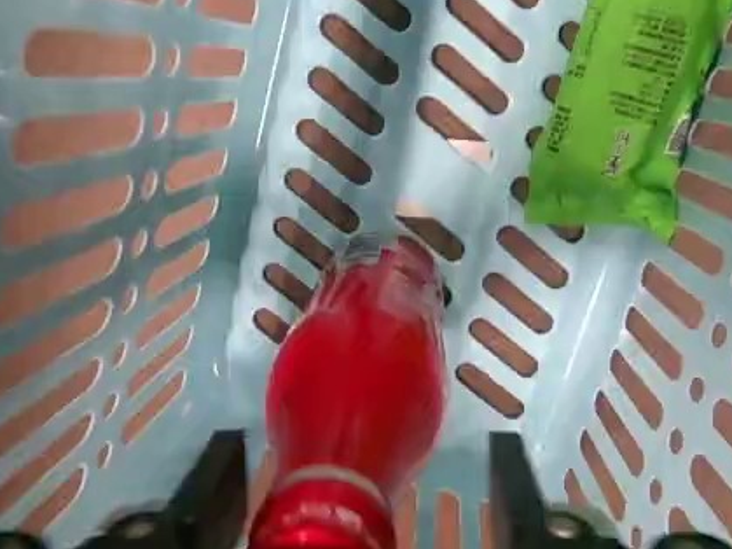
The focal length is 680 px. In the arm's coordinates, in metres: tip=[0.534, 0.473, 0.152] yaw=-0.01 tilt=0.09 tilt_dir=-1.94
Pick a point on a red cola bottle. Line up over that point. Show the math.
Red cola bottle: at (355, 410)
Spot straight below the gripper: (370, 456)
Gap right in the picture ≈ -0.003 m
Gap up in the picture ≈ 0.011 m
Picture right, in the arm's axes = (cos(yaw), sin(yaw)) = (cos(-0.01), sin(-0.01)) = (1.000, -0.010)
Picture up, in the arm's axes = (-sin(yaw), cos(yaw)) = (0.010, 1.000)
Move = gap right * picture right + gap up * picture up = -0.003 * (1.000, -0.010) + 0.011 * (0.010, 1.000) = (-0.003, 0.011) m
Target = tip + move = (0.534, 0.473) + (-0.003, 0.011) = (0.531, 0.484) m
Length of the move = sqrt((-0.003)^2 + 0.011^2) = 0.011 m
Lined up before the move (within 0.02 m)? 0.011 < 0.02, so yes
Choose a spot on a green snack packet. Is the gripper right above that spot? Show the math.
Green snack packet: at (642, 67)
Spot straight below the gripper: (370, 456)
Gap right in the picture ≈ 0.085 m
Gap up in the picture ≈ 0.088 m
Picture right, in the arm's axes = (cos(yaw), sin(yaw)) = (cos(-0.01), sin(-0.01)) = (1.000, -0.010)
Picture up, in the arm's axes = (-sin(yaw), cos(yaw)) = (0.010, 1.000)
Move = gap right * picture right + gap up * picture up = 0.085 * (1.000, -0.010) + 0.088 * (0.010, 1.000) = (0.086, 0.087) m
Target = tip + move = (0.534, 0.473) + (0.086, 0.087) = (0.620, 0.560) m
Length of the move = sqrt(0.086^2 + 0.087^2) = 0.122 m
Lined up (within 0.02 m)? 0.122 >= 0.02, so no
